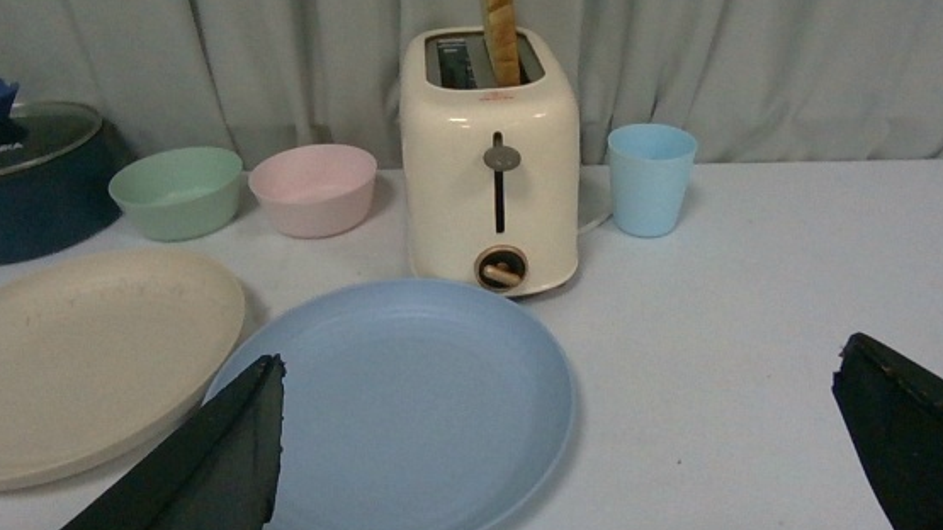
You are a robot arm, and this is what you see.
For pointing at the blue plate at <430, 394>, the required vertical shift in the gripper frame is down.
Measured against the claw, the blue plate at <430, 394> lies left.
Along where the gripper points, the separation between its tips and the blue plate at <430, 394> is 9.7 inches.
